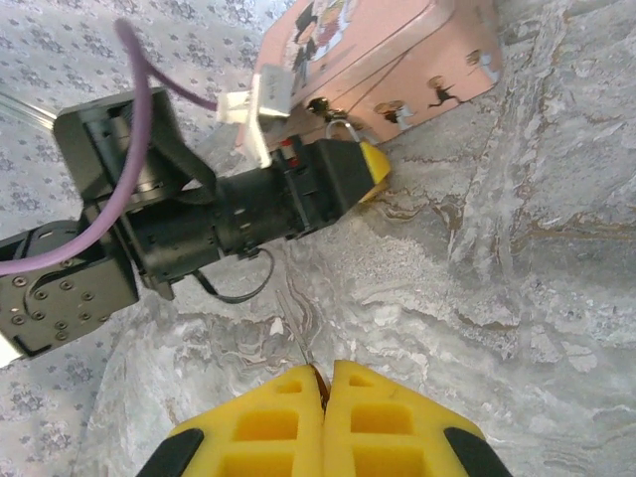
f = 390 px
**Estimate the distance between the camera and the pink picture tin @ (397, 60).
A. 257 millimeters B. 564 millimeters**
A

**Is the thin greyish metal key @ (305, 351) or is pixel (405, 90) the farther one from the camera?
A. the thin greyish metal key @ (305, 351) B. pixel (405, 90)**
A

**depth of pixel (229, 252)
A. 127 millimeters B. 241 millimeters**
B

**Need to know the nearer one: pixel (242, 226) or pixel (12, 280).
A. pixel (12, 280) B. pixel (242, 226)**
A

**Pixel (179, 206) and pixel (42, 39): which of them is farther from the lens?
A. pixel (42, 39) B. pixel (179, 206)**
A

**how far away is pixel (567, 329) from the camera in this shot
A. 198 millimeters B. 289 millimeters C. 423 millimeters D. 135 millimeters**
A

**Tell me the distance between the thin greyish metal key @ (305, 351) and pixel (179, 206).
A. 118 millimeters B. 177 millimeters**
B

